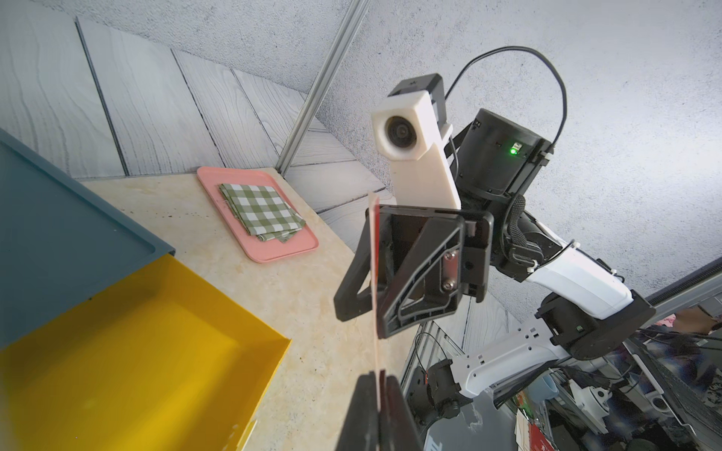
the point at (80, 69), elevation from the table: 176 mm.
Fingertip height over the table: 379 mm.
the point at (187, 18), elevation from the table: 299 mm.
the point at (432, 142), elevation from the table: 445 mm.
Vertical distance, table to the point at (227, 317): 181 mm.
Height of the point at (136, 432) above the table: 152 mm.
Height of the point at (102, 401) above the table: 154 mm.
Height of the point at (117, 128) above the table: 87 mm.
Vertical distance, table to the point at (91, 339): 158 mm.
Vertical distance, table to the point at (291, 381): 0 mm.
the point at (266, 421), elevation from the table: 0 mm.
